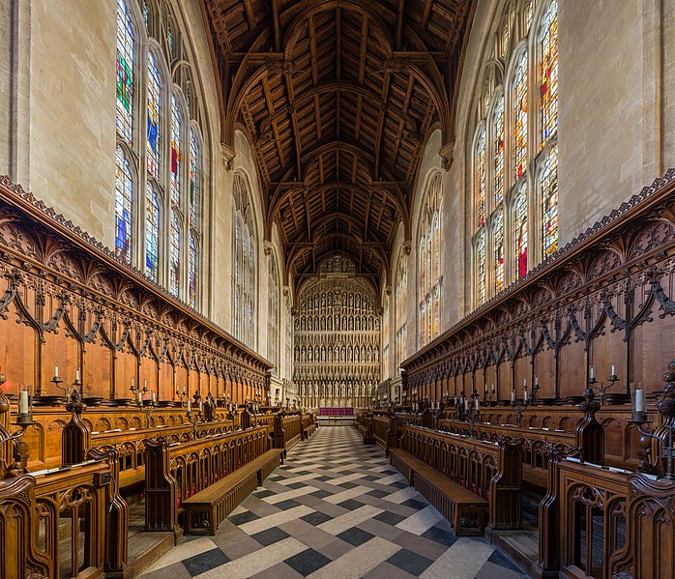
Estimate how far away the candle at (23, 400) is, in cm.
278.8
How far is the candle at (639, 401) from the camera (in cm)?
259.8
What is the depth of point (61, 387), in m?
5.17
